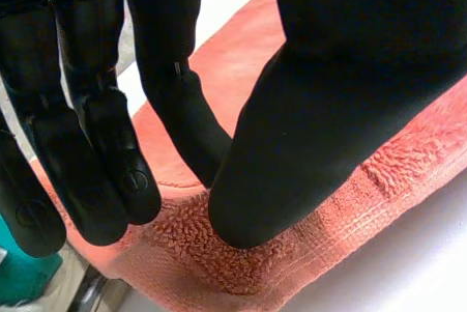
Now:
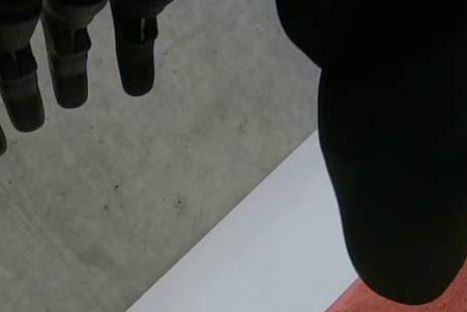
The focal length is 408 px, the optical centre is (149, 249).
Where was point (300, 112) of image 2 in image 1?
out of view
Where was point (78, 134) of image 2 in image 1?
out of view
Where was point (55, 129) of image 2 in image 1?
out of view
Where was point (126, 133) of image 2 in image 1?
out of view
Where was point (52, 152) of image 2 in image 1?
out of view
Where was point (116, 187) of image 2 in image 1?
out of view
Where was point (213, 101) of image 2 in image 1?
out of view
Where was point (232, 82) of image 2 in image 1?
out of view
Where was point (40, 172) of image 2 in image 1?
out of view
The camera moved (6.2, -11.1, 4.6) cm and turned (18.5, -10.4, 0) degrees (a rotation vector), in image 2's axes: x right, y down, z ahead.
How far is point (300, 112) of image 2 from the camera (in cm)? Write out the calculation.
In image 1: out of view, so can't triangulate
Estimated depth ≈ 84.0 cm
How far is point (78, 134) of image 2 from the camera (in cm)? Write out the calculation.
In image 1: out of view, so can't triangulate
Estimated depth ≈ 65.8 cm
